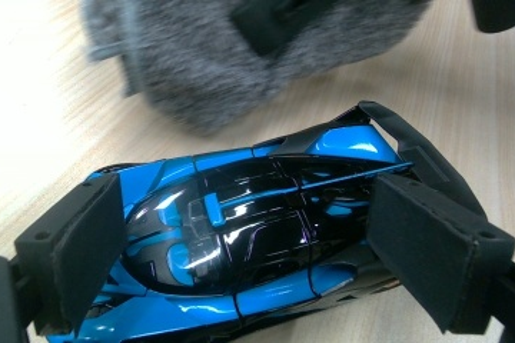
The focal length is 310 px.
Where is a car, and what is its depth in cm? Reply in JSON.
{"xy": [248, 255], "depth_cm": 9.3}
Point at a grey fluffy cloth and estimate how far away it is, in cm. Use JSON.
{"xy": [196, 69], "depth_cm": 13.2}
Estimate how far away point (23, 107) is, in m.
0.170
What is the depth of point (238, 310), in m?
0.090
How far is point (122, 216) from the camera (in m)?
0.092
